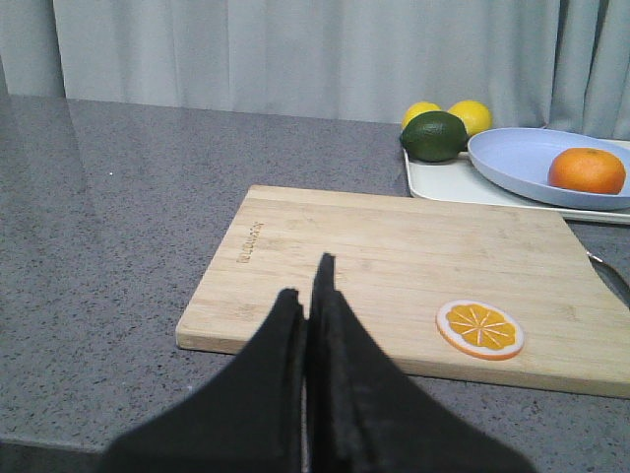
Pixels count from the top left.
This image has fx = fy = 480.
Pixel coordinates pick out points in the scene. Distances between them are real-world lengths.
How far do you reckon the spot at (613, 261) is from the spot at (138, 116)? 690 mm or so.
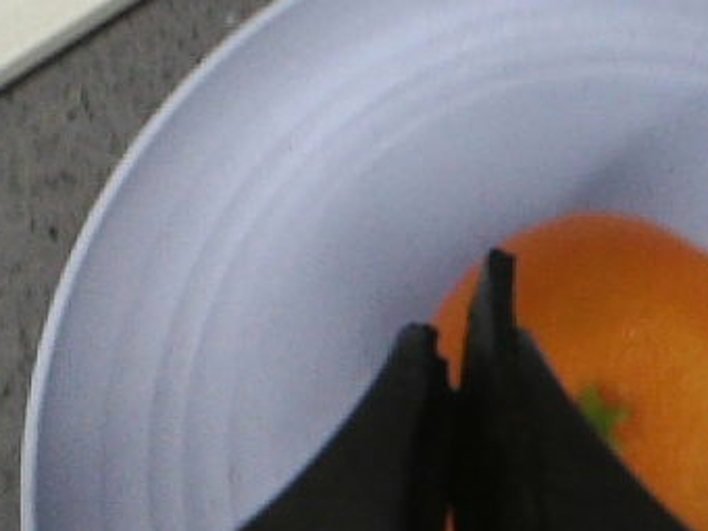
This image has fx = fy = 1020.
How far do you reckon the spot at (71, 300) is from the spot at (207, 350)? 30 mm or so.
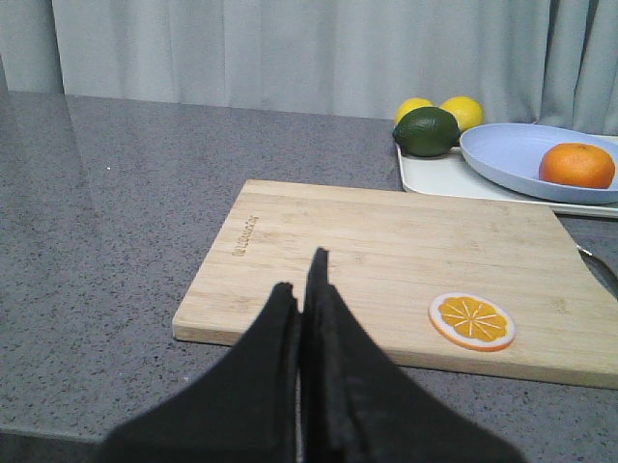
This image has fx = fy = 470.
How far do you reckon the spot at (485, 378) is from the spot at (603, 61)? 635 mm or so.
